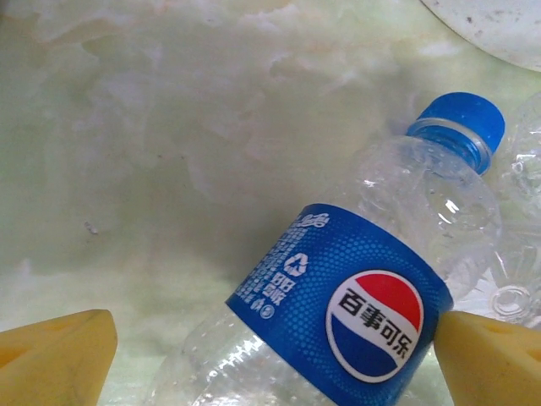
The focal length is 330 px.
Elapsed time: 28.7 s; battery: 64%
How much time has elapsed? The elapsed time is 28.7 s.
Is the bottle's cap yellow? No, the bottle's cap is blue.
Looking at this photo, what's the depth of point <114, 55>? about 124 mm
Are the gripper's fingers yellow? Yes, the gripper's fingers are yellow.
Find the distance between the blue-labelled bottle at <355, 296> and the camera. about 81 mm
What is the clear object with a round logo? It is a plastic Pepsi bottle.
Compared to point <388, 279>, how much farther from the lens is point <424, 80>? about 66 mm
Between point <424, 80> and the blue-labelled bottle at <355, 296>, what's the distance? about 114 mm
